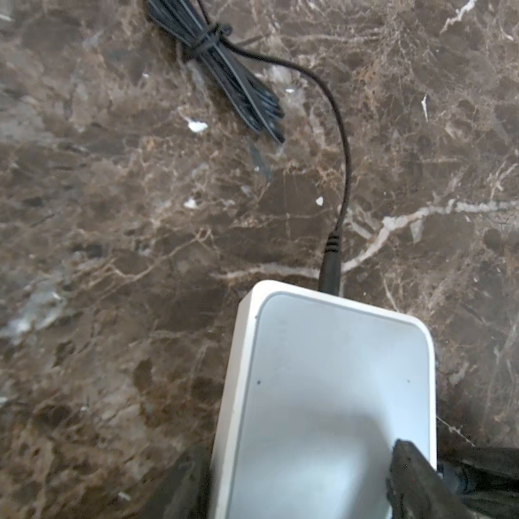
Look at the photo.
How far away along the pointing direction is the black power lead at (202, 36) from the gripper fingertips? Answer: ~9.3 cm.
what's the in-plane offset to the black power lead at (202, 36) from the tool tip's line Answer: Left: 3.7 cm / up: 11.3 cm.
